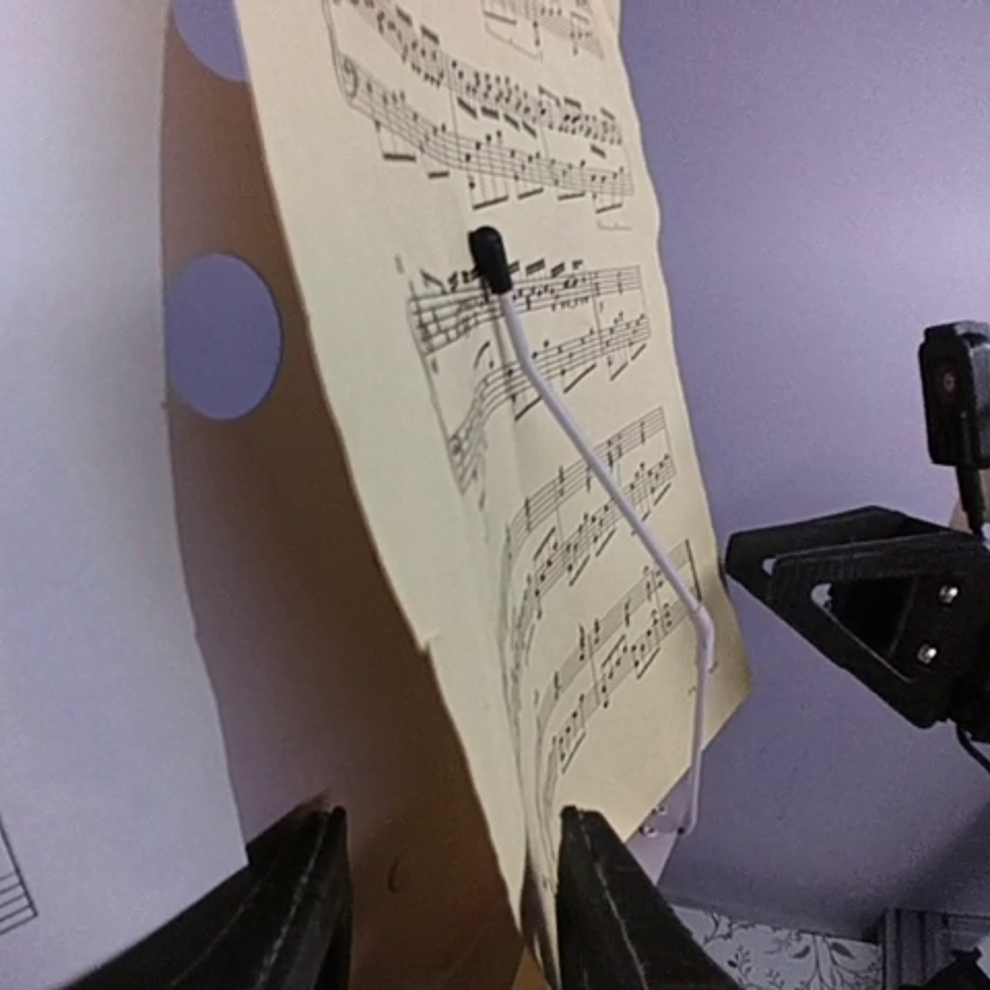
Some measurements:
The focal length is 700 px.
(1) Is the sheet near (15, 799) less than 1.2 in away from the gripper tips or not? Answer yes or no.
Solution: No.
